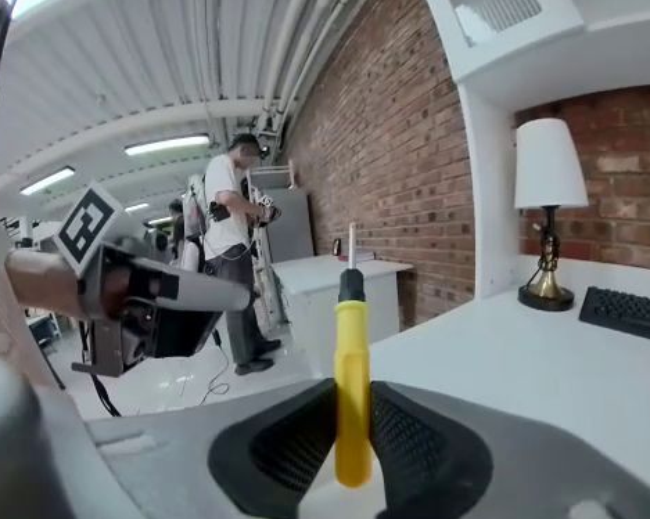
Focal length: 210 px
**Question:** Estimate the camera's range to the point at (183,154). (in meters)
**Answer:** ~3.635 m

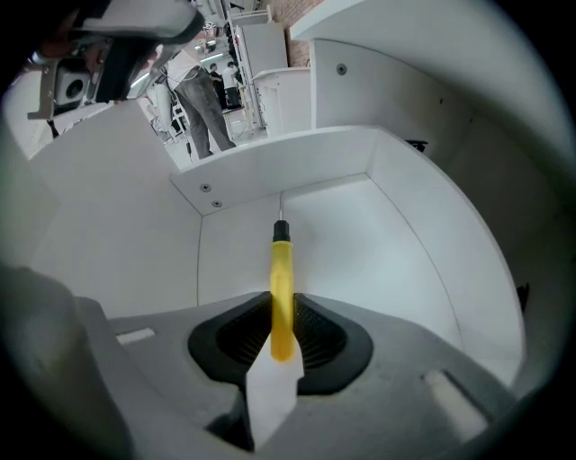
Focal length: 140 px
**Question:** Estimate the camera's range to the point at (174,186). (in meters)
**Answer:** ~0.133 m

